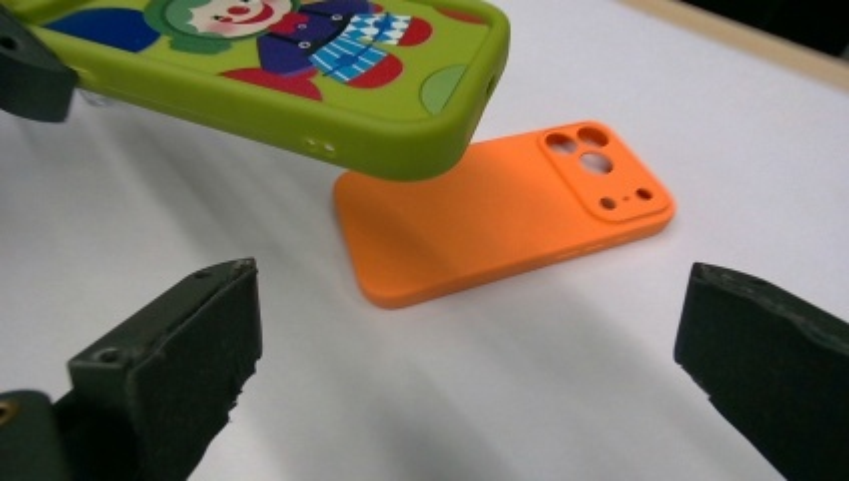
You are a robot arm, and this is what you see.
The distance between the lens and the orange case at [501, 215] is 19.5 cm.
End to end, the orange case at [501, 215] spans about 14.9 cm.
